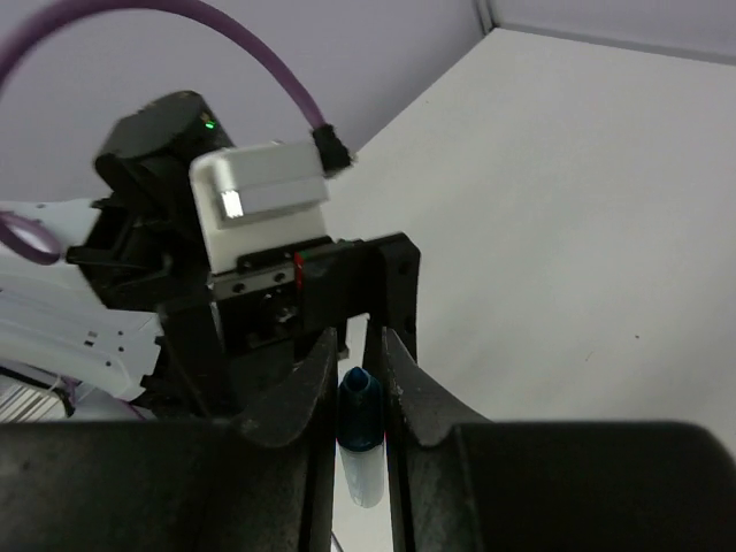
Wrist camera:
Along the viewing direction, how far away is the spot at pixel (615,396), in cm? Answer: 39.9cm.
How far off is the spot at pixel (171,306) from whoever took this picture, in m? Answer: 0.183m.
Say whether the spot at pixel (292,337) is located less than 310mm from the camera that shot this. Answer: Yes.
